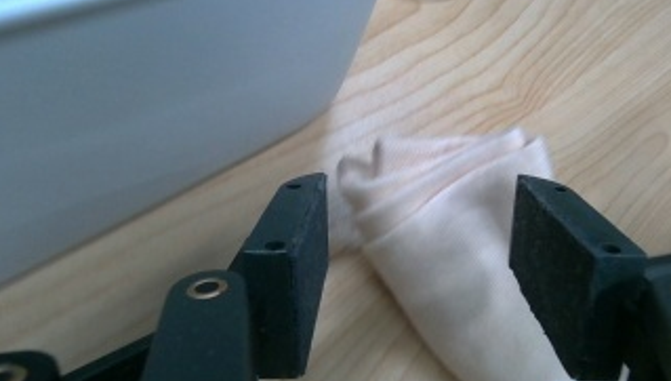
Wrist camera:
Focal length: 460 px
the point at 22,339 depth (inches):
4
viewer distance to the point at 566,95 (inches):
8
real distance the point at 362,28 to the point at 144,186 (inches):
3
measured depth of the point at 30,295 (inches):
5
distance from camera to the point at 36,270 (inches):
5
range the point at 566,95 to the point at 36,270 (inches):
8
distance from camera to the point at 362,28 (inches):
5
